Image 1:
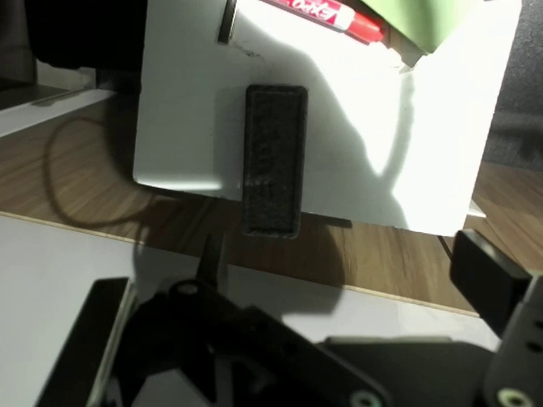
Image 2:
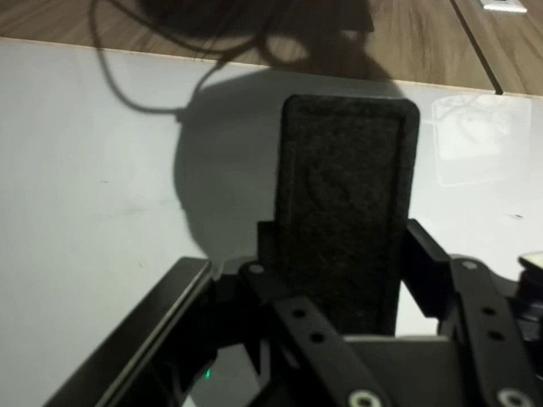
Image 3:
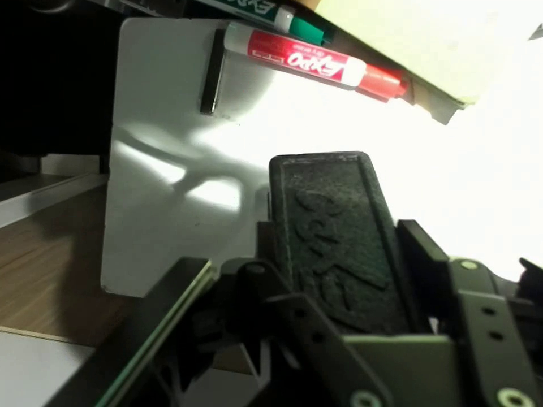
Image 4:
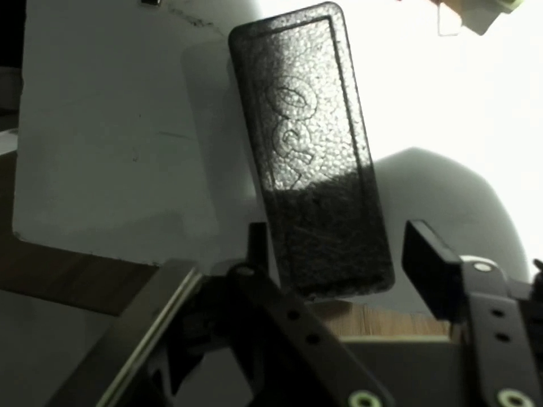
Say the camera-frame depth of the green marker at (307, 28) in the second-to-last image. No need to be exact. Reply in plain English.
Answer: It's about 28 cm away.
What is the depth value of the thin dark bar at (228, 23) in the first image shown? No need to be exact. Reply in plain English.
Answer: It's about 36 cm away.
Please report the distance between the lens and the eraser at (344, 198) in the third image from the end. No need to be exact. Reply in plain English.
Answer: Maybe 15 cm.
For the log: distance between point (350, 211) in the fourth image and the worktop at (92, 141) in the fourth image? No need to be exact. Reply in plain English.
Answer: It comes to 14 cm.
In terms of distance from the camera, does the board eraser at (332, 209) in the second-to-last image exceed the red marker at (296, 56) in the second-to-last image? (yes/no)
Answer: No
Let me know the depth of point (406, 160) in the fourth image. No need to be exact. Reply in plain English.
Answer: Somewhere near 21 cm.
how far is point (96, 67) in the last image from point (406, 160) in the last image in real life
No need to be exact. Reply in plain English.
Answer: My estimate is 17 cm.
